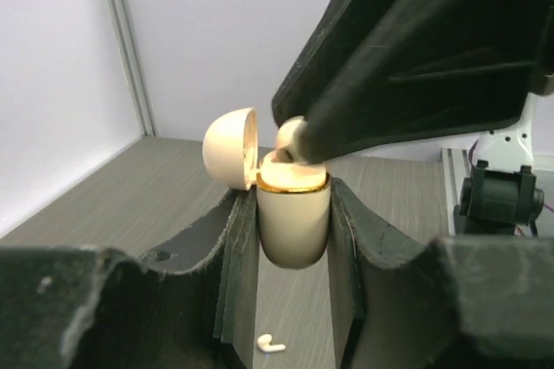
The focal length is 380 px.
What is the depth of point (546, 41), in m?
0.13
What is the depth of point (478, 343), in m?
0.03
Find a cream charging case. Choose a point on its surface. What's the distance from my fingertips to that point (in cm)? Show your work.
Where the fingertips would meet: pixel (293, 184), depth ≈ 14.9 cm
Cream charging case: pixel (292, 189), depth ≈ 10.8 cm
Forward = object depth - fingertip depth = 10.8 - 14.9 = -4.1 cm
Right of the fingertips ≈ 0.0 cm
Down from the fingertips ≈ -0.4 cm
Straight-line distance = sqrt(forward^2 + right^2 + down^2) = sqrt((-4.1)^2 + 0.0^2 + (-0.4)^2) = 4.1 cm
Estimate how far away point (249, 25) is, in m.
0.80
